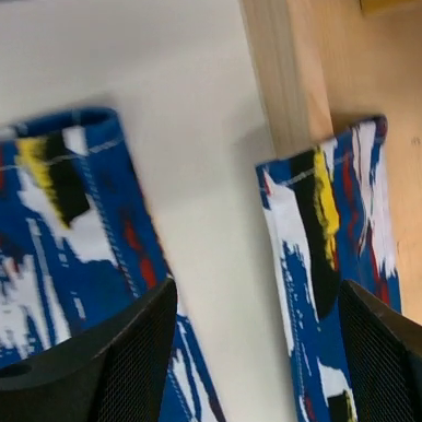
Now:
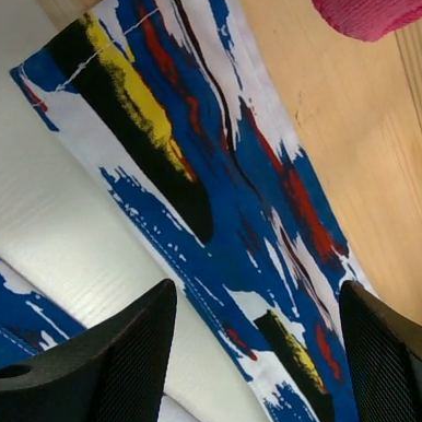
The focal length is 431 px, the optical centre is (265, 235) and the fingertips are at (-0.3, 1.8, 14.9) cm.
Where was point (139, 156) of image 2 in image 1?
[311, 241]
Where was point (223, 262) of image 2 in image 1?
[325, 339]
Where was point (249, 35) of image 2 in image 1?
[385, 179]
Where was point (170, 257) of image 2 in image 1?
[294, 321]
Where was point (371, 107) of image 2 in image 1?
out of view
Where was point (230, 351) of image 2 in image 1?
[300, 418]
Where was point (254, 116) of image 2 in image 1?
[372, 235]
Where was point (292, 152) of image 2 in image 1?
[389, 271]
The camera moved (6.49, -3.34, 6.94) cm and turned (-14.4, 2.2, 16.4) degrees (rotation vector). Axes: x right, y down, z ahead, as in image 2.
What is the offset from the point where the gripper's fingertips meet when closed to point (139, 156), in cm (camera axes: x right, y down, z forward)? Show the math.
Match in image 1: (311, 241)
Lens distortion: small
Without the rotation = (311, 241) rotated by (14.4, -2.2, -16.4) degrees = (280, 121)
Shift in x = 280 - 139 = 141 px
Pixels from centre = 280 - 265 = 15 px
Depth = (focal length * move right - pixels from centre * move ahead) / shift = (431 * 6.49 - 15 * 6.94) / 141 = (2797.19 - 104.1) / 141 = 2693.09 / 141 = 19.1 cm
Right of the camera = (x - centre x) * depth / focal length = (139 - 265) * 19.1 / 431 = -5.6 cm
Down from the camera = (y - centre y) * depth / focal length = (156 - 235) * 19.1 / 431 = -3.5 cm
Offset = (right, down, depth) - fingertips = (-5.6, -3.5, 19.1) - (-0.3, 1.8, 14.9) = (-5.3, -5.3, 4.2) cm
Between the fingers? no
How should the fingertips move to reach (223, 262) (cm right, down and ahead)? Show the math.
Match in image 1: (325, 339)
Lens distortion: small
Without the rotation = (325, 339) rotated by (14.4, -2.2, -16.4) degrees = (318, 212)
Shift in x = 318 - 223 = 95 px
Pixels from centre = 318 - 265 = 53 px
Depth = (focal length * move right - pixels from centre * move ahead) / shift = (431 * 6.49 - 53 * 6.94) / 95 = (2797.19 - 367.82) / 95 = 2429.37 / 95 = 25.6 cm
Right of the camera = (x - centre x) * depth / focal length = (223 - 265) * 25.6 / 431 = -2.5 cm
Down from the camera = (y - centre y) * depth / focal length = (262 - 235) * 25.6 / 431 = 1.6 cm
Offset = (right, down, depth) - fingertips = (-2.5, 1.6, 25.6) - (-0.3, 1.8, 14.9) = (-2.2, -0.2, 10.7) cm
Between the fingers? no
